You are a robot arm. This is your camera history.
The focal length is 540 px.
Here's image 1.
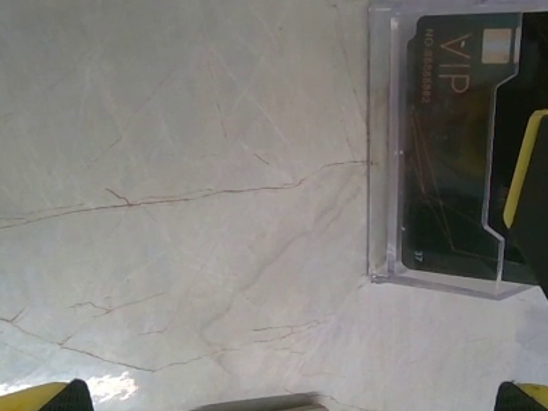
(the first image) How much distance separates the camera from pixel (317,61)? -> 6.9 inches
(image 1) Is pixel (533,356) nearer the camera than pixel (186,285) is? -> no
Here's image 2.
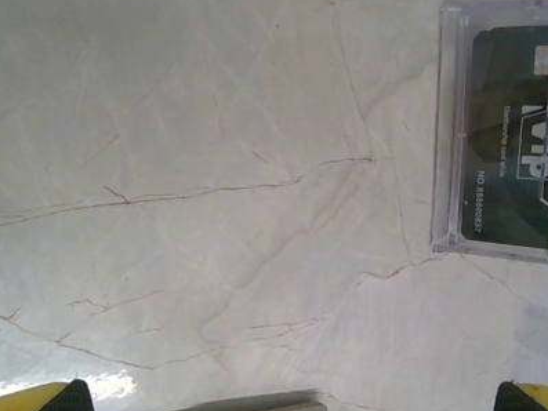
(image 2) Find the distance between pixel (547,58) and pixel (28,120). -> 7.2 inches
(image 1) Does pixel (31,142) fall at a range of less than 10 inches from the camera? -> yes
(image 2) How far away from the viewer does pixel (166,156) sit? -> 5.8 inches
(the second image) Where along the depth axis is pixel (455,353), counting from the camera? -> 10.8 inches
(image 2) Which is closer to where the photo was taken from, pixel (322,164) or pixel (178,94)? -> pixel (178,94)
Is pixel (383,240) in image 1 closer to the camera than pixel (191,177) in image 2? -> no
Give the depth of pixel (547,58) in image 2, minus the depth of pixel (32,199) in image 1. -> 2.9 inches
